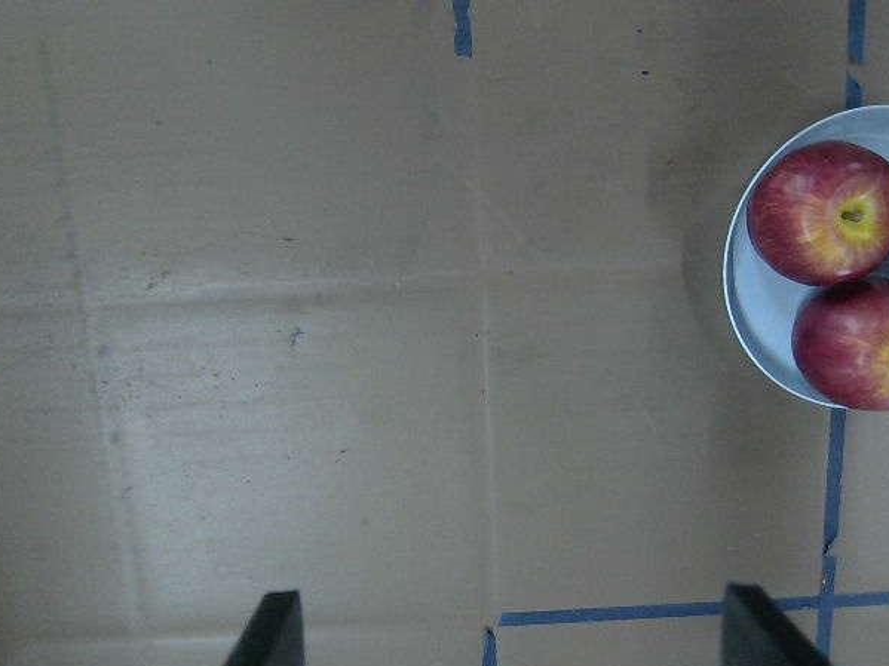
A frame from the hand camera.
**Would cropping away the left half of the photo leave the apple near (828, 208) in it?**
yes

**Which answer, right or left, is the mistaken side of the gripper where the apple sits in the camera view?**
left

